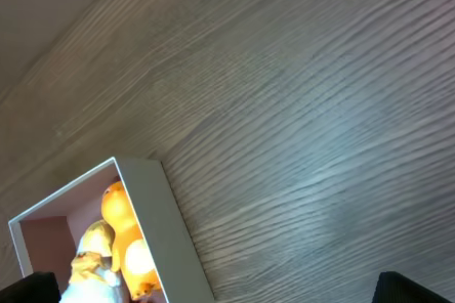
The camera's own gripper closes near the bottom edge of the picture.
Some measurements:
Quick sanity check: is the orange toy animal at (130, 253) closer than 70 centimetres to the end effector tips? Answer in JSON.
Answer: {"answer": true}
